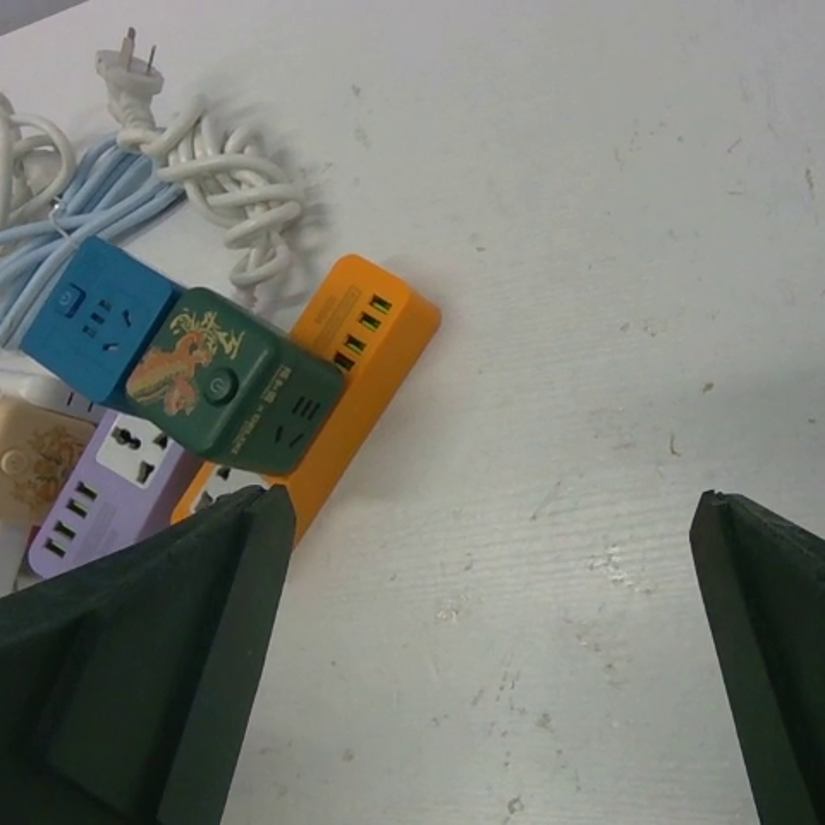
Input: Trading the positions of the dark green plug and the orange socket strip, which of them, the dark green plug or the orange socket strip, moves to the left?
Output: The orange socket strip
Input: From the viewpoint of someone standing in front of the camera but facing toward the lens, on which side, right or left, does the orange socket strip sit relative to the dark green plug?
Output: Left
